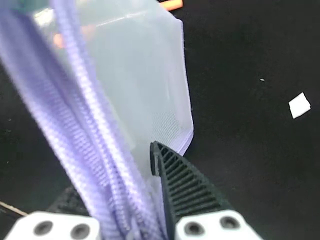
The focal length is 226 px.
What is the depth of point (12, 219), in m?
0.272
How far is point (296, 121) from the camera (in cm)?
26.9
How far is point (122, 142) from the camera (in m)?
0.102
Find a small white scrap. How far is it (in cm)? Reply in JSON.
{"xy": [299, 104], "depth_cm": 26.6}
